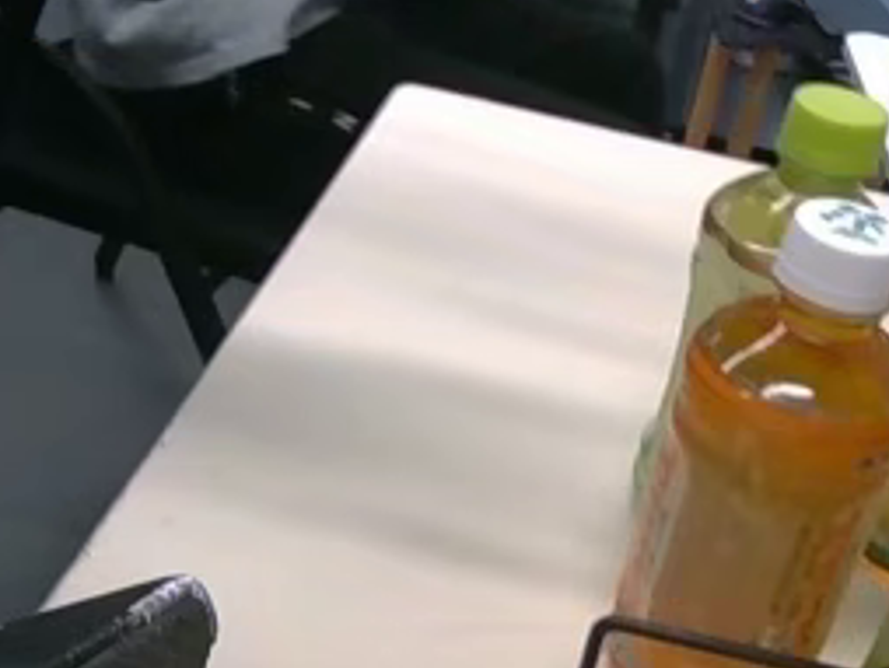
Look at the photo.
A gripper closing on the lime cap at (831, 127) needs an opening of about 2.9 cm.
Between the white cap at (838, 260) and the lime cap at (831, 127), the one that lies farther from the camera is the lime cap.
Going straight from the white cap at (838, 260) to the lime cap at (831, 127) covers 6.9 cm.
